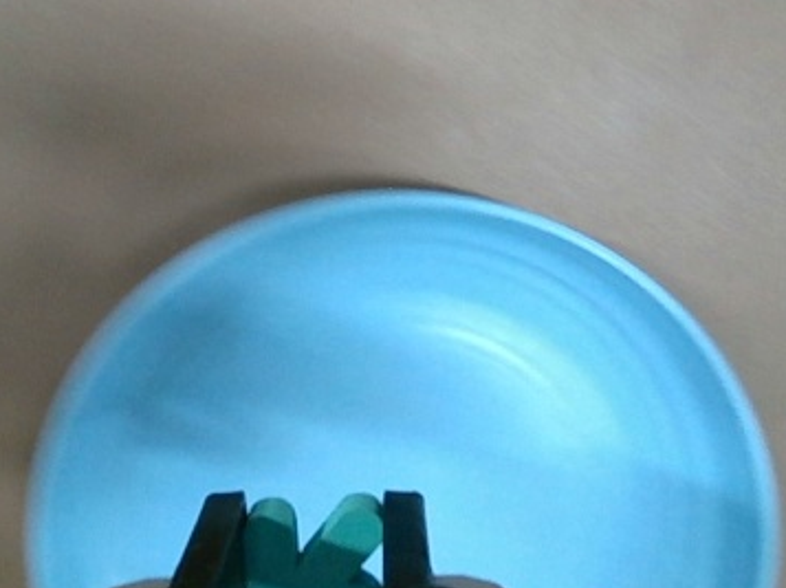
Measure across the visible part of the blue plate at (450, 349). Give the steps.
Real size: about 18.2 cm
Edges: (59, 402), (766, 450)
Size in the image = sqrt((766 - 59)^2 + (450 - 402)^2) = 709 px
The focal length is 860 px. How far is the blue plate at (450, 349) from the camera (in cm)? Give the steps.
Distance from the camera = focal length * real size / size in the image = 860 * 18.2 / 709 = 22.1 cm
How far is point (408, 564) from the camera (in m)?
0.132
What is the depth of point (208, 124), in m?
0.232
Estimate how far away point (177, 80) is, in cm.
23.0
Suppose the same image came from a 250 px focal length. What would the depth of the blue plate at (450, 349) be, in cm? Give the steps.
Distance from the camera = focal length * real size / size in the image = 250 * 18.2 / 709 = 6.4 cm
